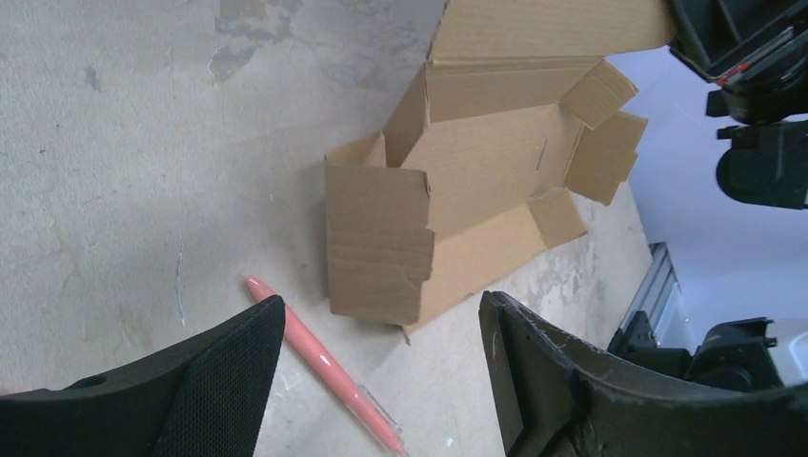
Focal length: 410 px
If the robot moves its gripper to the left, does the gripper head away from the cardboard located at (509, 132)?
yes
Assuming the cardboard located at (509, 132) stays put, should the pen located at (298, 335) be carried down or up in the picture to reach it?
up
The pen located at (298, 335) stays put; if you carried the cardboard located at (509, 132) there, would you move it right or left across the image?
left
